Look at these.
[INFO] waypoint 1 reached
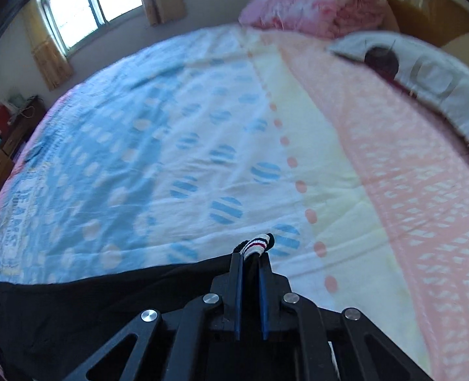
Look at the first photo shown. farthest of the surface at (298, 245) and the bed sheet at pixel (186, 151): the bed sheet at pixel (186, 151)
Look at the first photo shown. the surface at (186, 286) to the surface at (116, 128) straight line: 31.8 cm
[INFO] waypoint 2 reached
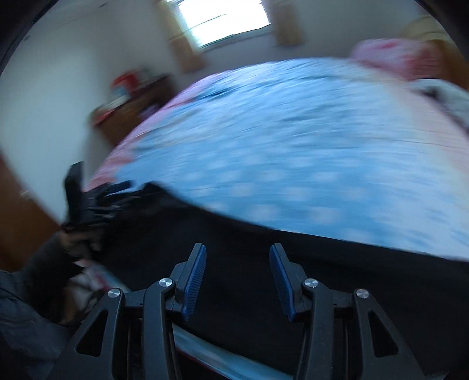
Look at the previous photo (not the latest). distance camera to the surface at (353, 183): 17.6 cm
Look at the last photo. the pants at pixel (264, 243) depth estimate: 22.8 cm
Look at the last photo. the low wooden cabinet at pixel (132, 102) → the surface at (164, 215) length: 207.0 cm
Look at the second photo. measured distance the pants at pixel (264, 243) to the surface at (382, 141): 31.9 cm
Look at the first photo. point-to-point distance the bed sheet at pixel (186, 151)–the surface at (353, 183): 19.3 cm
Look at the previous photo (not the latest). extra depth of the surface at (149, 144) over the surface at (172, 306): 12.7 cm
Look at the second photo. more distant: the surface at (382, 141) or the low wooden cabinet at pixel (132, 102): the low wooden cabinet at pixel (132, 102)
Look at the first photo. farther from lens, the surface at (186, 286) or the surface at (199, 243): the surface at (199, 243)
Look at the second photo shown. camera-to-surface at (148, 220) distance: 33.4 cm
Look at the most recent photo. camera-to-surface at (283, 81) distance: 63.8 cm
